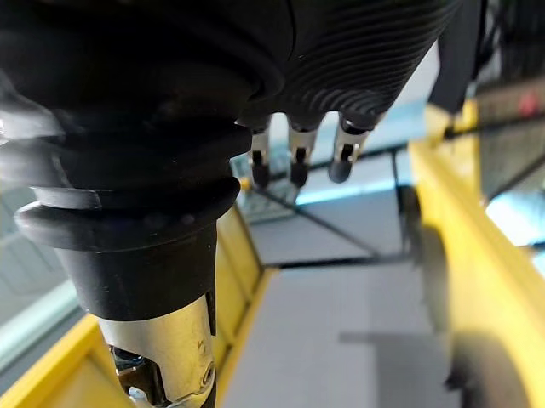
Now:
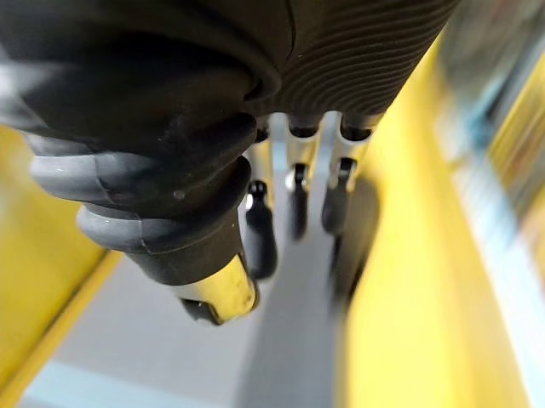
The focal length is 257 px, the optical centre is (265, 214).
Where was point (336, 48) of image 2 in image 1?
on the gripper
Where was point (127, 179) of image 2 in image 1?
on the gripper
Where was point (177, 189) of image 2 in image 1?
on the gripper
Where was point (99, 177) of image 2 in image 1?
moved
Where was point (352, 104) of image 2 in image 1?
on the gripper
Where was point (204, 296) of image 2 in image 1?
on the gripper
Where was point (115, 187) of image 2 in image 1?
on the gripper
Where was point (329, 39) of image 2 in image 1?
on the gripper
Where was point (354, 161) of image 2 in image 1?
on the gripper
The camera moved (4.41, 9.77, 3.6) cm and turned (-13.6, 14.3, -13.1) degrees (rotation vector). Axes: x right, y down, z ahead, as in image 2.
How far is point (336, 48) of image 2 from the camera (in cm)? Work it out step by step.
Match in image 1: it moves with the camera, so can't triangulate
Depth: about 7.4 cm
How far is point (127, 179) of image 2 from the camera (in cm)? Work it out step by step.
Match in image 1: it moves with the camera, so can't triangulate
Depth: about 5.8 cm
